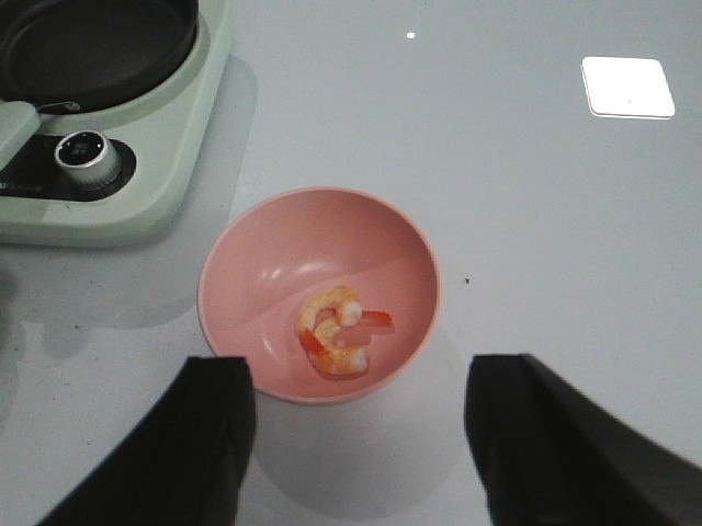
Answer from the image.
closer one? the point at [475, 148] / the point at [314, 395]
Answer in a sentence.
That's the point at [314, 395].
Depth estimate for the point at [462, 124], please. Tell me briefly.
Estimated at 0.434 meters.
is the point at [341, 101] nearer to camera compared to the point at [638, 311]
No.
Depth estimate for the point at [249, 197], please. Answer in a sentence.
It's 0.397 meters away.
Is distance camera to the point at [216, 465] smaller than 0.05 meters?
No.
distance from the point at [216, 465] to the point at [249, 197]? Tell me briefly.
~0.331 meters
